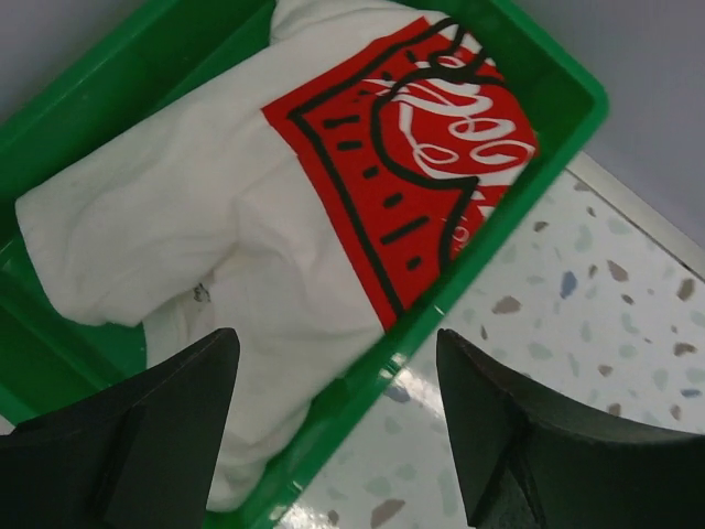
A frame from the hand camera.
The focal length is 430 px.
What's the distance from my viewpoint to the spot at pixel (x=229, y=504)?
Roughly 23.7 cm.
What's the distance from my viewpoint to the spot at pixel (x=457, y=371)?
Roughly 12.0 cm.
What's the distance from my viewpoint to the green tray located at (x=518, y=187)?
Roughly 26.8 cm.
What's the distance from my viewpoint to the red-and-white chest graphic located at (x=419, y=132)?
Roughly 26.9 cm.
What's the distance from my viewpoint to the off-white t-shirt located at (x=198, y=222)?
Roughly 24.8 cm.
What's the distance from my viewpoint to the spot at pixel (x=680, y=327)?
Roughly 33.4 cm.
